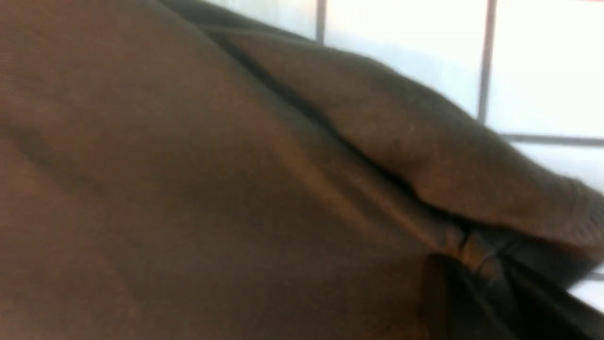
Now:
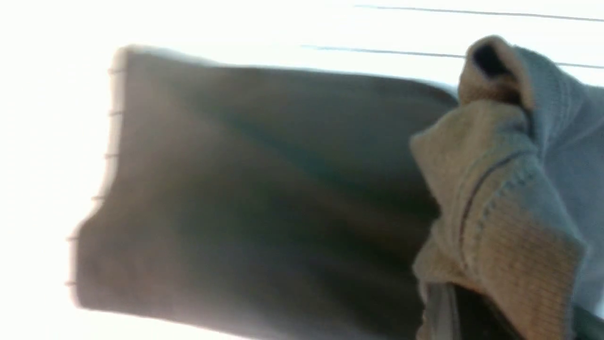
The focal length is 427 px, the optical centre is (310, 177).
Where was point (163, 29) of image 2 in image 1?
out of view
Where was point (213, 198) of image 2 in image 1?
out of view
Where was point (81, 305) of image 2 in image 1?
out of view
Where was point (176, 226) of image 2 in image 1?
out of view
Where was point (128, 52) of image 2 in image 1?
out of view
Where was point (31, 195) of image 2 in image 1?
out of view
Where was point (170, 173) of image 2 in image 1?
out of view
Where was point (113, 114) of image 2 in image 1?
out of view
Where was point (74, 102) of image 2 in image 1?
out of view
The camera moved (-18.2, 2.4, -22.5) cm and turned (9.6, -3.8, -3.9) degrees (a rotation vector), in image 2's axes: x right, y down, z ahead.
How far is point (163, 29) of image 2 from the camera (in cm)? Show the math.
Same point in image 1: out of view, so can't triangulate
Depth by eye ≈ 39.2 cm
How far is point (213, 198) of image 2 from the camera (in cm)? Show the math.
Same point in image 1: out of view, so can't triangulate
Depth by eye ≈ 36.6 cm
